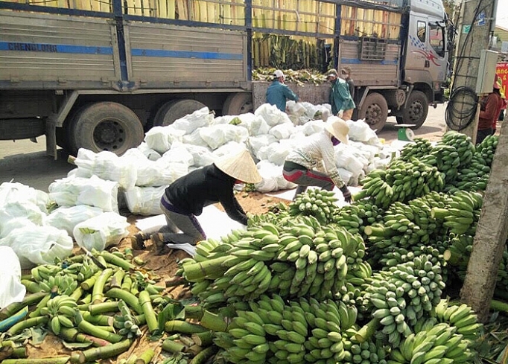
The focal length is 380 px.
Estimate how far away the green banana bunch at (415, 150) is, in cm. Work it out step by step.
Edge pixels: (399, 158), (431, 142)
True span ≈ 32.8 cm
Apparent span = sqrt((431 - 399)^2 + (158 - 142)^2) = 36 px
Depth = focal length * true span / apparent span = 380 * 32.8 / 36 = 346.2 cm
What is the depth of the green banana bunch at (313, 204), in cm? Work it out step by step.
Edge pixels: (293, 199), (335, 211)
True span ≈ 34.6 cm
Apparent span = sqrt((335 - 293)^2 + (211 - 199)^2) = 44 px
Depth = focal length * true span / apparent span = 380 * 34.6 / 44 = 298.8 cm
